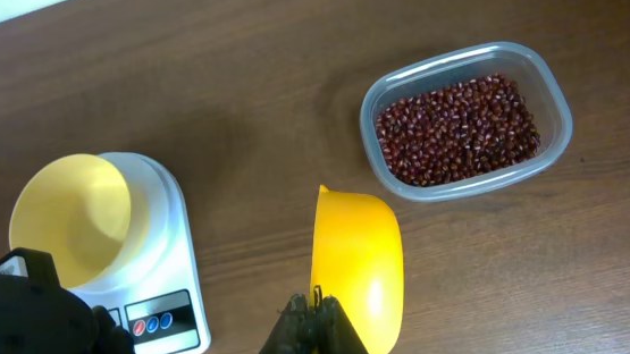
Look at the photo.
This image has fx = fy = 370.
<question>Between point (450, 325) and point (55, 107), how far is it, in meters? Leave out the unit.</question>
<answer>0.518</answer>
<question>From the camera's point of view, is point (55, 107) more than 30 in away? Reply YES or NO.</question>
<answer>NO</answer>
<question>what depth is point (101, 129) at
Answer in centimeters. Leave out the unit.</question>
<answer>44.3</answer>
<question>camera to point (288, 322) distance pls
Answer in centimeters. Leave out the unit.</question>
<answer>7.5</answer>
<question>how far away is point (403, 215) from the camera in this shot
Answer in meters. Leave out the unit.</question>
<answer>0.361</answer>
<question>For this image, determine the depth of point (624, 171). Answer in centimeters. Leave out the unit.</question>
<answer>34.0</answer>
